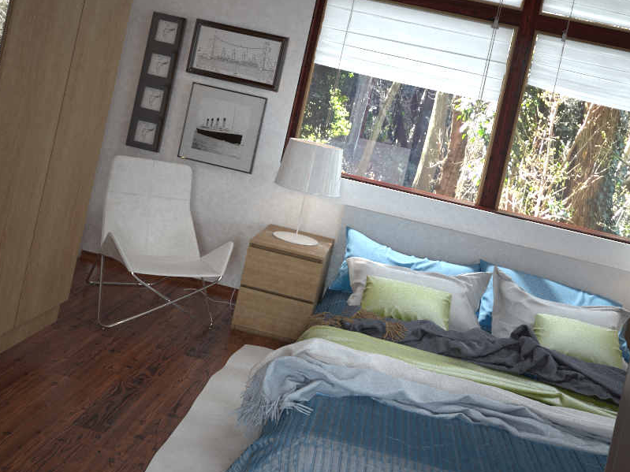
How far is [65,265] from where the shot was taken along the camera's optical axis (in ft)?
10.2

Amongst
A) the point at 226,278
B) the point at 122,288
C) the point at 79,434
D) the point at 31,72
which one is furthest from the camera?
the point at 226,278

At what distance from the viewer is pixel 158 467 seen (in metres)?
2.51

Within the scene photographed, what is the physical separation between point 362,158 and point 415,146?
36 cm

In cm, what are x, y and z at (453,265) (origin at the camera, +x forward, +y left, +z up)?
(422, -84, -18)

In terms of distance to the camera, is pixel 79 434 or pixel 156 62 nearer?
pixel 79 434

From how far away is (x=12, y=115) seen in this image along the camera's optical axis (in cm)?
233

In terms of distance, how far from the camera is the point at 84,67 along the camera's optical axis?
273 cm

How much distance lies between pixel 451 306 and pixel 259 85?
1811 millimetres

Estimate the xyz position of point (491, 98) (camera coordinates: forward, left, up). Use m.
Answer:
(4.32, -1.14, 0.88)

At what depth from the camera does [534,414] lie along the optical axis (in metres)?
2.72

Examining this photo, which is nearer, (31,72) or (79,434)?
(31,72)

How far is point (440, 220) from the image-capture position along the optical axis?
4.39 meters

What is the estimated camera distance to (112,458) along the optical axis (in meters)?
2.54

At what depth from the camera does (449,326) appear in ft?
12.3

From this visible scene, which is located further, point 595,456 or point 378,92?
point 378,92

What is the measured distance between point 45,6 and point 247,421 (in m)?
1.67

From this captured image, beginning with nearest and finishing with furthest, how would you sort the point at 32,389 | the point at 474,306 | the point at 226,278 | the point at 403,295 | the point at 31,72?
the point at 31,72 → the point at 32,389 → the point at 403,295 → the point at 474,306 → the point at 226,278

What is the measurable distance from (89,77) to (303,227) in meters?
2.00

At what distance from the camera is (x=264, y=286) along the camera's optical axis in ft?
12.9

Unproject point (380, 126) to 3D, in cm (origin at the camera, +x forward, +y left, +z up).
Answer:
(448, -43, 72)

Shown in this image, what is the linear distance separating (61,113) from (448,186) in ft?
8.56

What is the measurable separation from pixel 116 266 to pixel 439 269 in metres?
2.12
